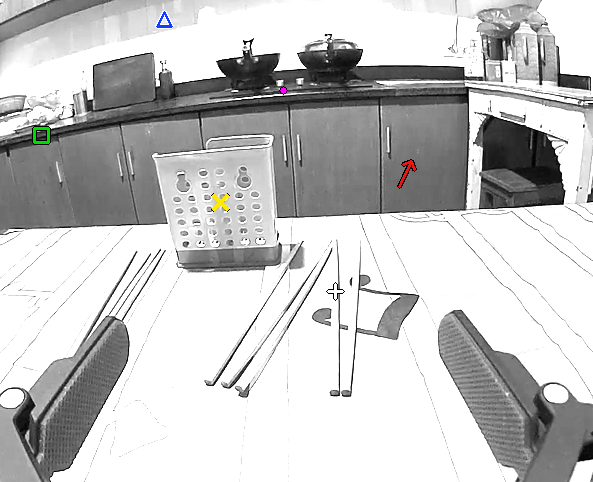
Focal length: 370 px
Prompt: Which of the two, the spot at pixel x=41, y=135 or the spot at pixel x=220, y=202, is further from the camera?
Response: the spot at pixel x=41, y=135

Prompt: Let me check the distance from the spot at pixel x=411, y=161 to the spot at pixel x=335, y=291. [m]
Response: 1.32 m

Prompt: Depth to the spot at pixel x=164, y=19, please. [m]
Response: 1.77 m

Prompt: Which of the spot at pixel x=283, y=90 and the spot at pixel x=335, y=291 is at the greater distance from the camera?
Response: the spot at pixel x=283, y=90

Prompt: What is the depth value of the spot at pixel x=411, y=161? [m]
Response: 1.55 m

